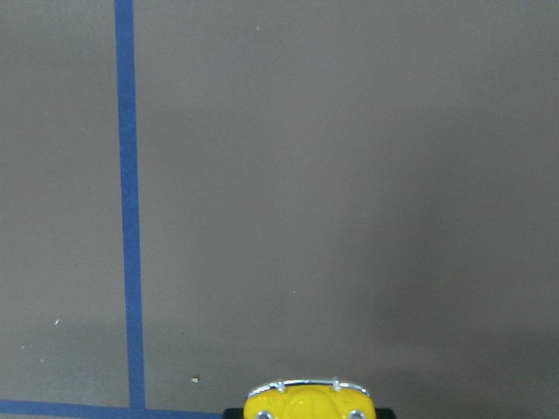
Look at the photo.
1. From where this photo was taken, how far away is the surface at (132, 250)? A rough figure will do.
Approx. 246 mm
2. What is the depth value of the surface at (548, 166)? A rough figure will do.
Approx. 227 mm
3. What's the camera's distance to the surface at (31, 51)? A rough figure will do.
Approx. 226 mm
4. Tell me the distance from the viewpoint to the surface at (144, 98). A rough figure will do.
Approx. 229 mm
